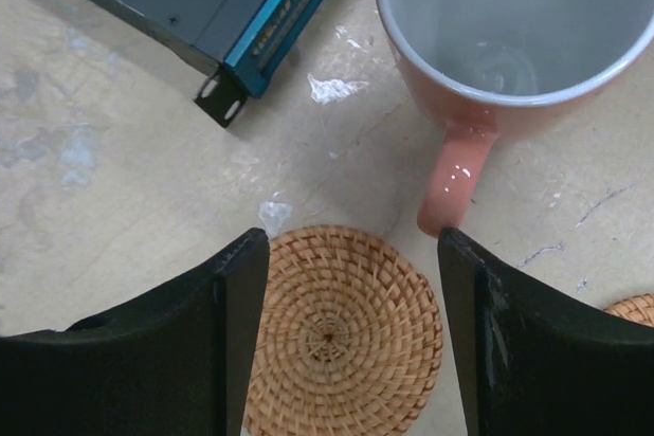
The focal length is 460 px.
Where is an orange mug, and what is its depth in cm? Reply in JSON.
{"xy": [522, 15], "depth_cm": 17.6}
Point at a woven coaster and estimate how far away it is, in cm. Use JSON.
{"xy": [350, 327], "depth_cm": 21.4}
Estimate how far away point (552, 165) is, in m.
0.226
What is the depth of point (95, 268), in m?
0.227
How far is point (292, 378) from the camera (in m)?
0.211
